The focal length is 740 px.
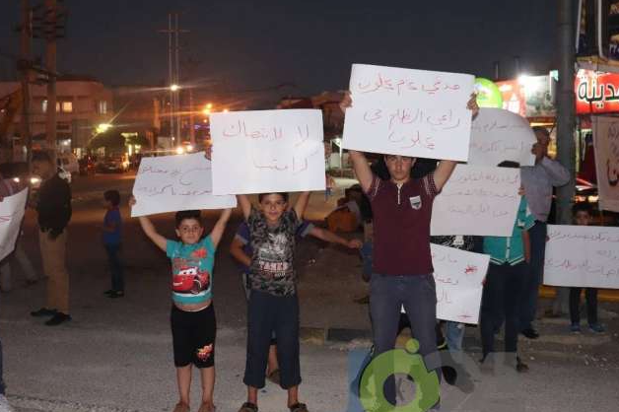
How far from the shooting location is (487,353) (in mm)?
6157

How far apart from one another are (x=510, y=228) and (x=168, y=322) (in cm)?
389

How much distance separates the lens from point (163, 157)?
551 centimetres

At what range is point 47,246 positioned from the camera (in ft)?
26.1

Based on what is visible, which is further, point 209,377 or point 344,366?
point 344,366

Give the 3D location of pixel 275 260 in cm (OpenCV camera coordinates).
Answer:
(-22, 36, 487)

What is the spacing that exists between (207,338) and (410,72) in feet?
7.25

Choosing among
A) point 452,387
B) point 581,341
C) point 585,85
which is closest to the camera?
point 452,387

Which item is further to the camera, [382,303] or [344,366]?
[344,366]

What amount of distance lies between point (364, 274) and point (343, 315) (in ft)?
9.73

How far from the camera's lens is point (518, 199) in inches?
236

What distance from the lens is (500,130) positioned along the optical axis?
6.49 metres

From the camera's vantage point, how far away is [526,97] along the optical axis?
2298 centimetres

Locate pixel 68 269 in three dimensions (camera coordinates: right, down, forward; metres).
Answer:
(-3.78, 1.00, 11.65)

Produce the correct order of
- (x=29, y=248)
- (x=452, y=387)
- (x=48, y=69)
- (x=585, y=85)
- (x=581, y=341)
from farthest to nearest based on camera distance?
(x=48, y=69) > (x=585, y=85) > (x=29, y=248) > (x=581, y=341) > (x=452, y=387)

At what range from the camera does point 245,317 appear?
828 centimetres

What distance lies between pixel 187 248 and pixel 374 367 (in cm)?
148

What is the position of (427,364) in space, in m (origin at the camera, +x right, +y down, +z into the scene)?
(0.76, 1.02, 4.81)

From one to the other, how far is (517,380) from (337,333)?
2.10m

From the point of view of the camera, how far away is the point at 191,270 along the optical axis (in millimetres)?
4969

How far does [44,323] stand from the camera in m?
7.82

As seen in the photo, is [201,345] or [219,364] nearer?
[201,345]

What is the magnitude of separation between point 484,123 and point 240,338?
310cm
